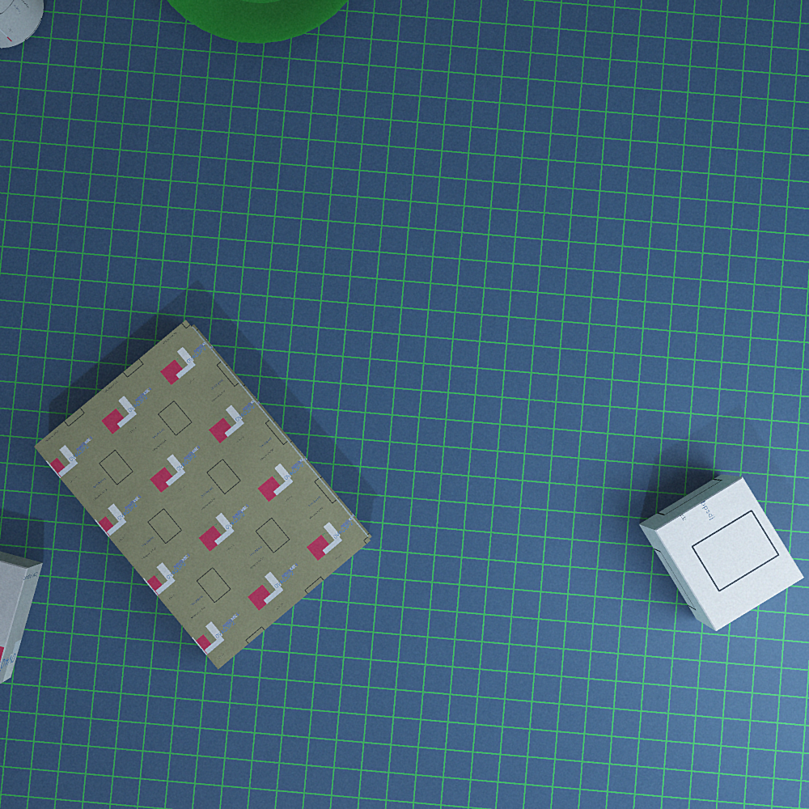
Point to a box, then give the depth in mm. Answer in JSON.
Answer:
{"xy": [721, 551], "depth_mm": 612}

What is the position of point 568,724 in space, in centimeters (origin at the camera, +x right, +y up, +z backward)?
(11.9, -23.3, -64.9)

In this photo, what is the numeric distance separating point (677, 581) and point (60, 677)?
0.45m

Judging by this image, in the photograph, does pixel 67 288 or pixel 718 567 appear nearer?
pixel 718 567

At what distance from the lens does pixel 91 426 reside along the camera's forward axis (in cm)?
63.2

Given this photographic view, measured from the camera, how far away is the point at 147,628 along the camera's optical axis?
25.66 inches

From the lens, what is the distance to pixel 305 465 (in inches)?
24.82

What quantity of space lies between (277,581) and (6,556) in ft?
0.65

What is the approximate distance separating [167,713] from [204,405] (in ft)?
0.75

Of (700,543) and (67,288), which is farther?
(67,288)

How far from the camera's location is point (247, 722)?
2.131 ft

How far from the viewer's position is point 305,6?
2.157 feet

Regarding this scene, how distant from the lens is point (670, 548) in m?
0.61

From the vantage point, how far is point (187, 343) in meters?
0.63

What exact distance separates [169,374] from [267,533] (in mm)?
132

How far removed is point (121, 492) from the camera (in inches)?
24.80

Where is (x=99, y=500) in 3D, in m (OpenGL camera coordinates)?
(-0.215, -0.068, -0.630)
